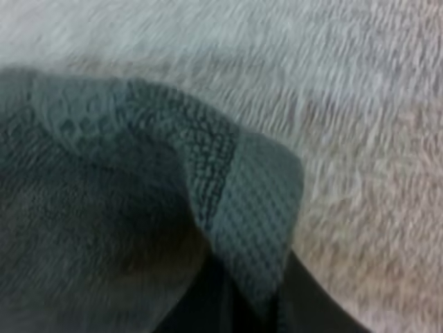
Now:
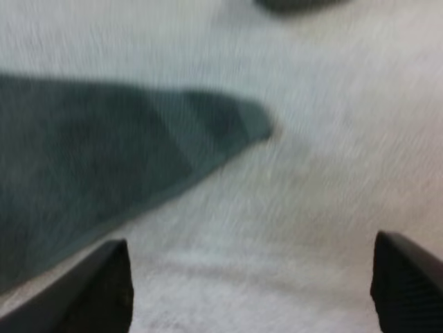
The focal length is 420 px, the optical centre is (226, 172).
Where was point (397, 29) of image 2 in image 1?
out of view
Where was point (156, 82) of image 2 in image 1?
out of view
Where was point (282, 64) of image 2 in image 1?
out of view
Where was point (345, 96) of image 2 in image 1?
out of view
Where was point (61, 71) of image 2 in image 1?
out of view
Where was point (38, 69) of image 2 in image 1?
out of view
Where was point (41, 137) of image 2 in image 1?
out of view
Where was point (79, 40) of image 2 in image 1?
out of view
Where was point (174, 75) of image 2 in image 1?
out of view
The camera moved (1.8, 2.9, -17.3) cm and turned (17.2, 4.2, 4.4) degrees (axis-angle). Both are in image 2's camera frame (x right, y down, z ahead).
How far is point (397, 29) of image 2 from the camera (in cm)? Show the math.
Match in image 1: out of view, so can't triangulate
Estimated depth ~ 33.4 cm
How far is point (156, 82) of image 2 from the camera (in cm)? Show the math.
Match in image 1: out of view, so can't triangulate
Estimated depth ~ 35.2 cm
